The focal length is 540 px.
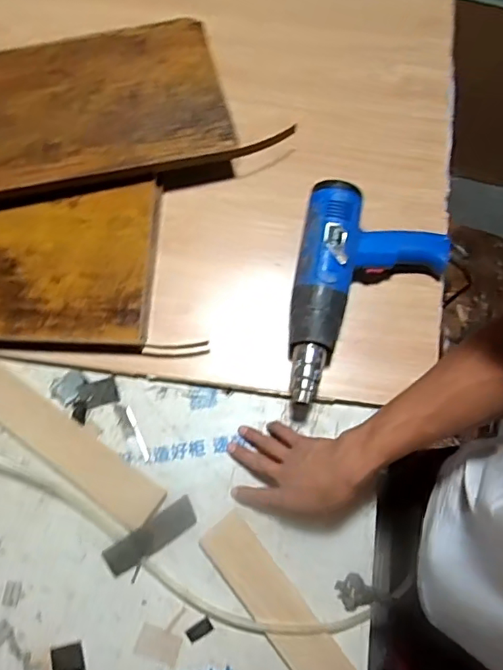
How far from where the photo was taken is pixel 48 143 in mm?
694

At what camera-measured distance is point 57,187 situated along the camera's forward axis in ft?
2.28

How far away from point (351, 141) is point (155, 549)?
2.024 feet

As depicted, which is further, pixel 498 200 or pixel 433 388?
pixel 498 200

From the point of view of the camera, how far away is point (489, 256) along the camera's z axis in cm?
156.6

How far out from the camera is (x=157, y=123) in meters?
0.72

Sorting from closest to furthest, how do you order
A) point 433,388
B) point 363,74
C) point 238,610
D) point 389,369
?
point 433,388
point 238,610
point 389,369
point 363,74

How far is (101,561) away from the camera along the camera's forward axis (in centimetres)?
64.1

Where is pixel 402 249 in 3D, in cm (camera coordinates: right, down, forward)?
(19.5, -11.0, 69.1)

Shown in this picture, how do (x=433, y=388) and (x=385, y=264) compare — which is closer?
(x=433, y=388)

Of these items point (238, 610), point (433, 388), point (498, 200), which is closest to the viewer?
point (433, 388)

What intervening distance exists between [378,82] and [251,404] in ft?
1.72

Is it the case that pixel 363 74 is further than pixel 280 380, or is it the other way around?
pixel 363 74

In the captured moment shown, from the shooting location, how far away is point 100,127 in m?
0.71

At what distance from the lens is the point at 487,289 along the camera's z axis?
1555 millimetres

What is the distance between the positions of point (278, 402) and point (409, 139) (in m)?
0.43

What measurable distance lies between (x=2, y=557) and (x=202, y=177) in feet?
1.81

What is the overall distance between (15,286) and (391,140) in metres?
0.56

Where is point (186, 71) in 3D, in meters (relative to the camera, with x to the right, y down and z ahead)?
(-0.090, -0.368, 0.750)

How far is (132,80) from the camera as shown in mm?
755

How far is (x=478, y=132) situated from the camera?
5.181 feet

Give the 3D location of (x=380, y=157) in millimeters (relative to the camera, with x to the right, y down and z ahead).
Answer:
(187, -258, 779)

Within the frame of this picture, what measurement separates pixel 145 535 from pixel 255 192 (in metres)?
0.48
